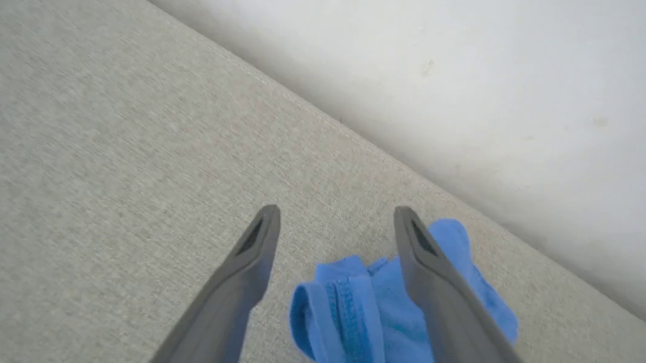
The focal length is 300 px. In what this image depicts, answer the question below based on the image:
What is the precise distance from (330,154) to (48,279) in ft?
0.55

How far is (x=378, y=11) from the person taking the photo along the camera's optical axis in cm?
21.8

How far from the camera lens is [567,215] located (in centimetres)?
28.7

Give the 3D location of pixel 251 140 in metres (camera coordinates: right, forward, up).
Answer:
(-0.048, 0.204, 0.027)

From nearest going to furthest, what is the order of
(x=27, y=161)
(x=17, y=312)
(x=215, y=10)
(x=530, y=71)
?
(x=17, y=312), (x=27, y=161), (x=530, y=71), (x=215, y=10)

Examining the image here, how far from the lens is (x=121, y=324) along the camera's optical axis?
0.484 feet

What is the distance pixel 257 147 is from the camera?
0.20 m

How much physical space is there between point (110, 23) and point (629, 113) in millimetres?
362

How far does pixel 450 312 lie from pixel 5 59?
0.28 meters

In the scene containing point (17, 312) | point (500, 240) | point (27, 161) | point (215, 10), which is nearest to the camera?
point (17, 312)

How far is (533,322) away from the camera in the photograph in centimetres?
20.2

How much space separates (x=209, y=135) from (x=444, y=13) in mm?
174

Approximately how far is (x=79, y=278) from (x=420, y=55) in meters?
0.26

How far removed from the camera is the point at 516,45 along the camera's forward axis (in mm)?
184

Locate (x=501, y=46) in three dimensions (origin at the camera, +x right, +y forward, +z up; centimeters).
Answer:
(11.7, 19.0, 8.9)

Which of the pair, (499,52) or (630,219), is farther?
(630,219)

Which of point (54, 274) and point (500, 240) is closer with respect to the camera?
point (54, 274)

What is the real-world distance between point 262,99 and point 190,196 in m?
0.09

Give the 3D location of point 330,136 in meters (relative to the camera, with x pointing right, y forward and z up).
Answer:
(0.005, 0.222, 0.033)

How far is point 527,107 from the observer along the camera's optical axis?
215 mm

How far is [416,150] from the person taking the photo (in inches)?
13.03

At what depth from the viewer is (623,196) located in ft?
0.76

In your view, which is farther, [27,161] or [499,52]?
[499,52]
